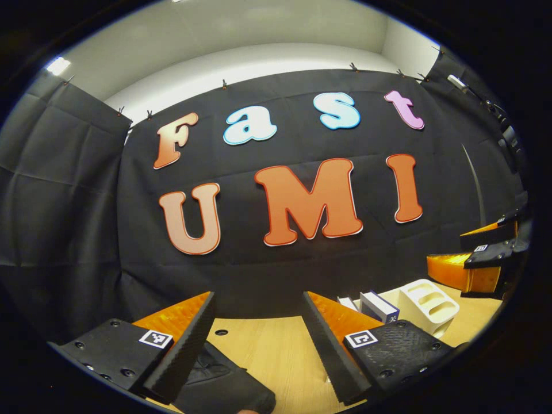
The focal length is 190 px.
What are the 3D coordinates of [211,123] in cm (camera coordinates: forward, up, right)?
(79.4, 47.7, -30.9)

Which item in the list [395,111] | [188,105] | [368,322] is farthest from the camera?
[188,105]

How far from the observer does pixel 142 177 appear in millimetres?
816

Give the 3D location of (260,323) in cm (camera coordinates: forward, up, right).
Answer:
(68.2, -60.3, -5.6)

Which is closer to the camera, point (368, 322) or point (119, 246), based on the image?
point (368, 322)

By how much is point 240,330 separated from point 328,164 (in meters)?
0.881

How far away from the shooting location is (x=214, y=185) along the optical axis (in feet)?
2.441

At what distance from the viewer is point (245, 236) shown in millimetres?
707

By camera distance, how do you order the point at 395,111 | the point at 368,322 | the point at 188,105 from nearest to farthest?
the point at 368,322 → the point at 395,111 → the point at 188,105

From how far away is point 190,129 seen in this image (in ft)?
2.684

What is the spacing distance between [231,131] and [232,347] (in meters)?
1.036

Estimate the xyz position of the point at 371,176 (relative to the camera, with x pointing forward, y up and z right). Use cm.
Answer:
(66.2, 13.7, 38.5)

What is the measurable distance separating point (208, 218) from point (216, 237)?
0.323 ft

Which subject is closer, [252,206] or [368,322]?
[368,322]

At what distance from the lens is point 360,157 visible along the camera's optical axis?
26.81 inches

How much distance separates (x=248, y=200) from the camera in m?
0.714

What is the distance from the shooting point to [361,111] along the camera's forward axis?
689 mm

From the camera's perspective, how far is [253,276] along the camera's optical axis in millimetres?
697

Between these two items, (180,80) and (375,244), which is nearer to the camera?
(375,244)

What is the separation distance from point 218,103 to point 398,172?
0.949 m

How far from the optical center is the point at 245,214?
713 mm

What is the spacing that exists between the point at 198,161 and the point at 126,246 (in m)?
0.702

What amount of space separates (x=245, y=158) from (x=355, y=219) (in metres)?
0.525
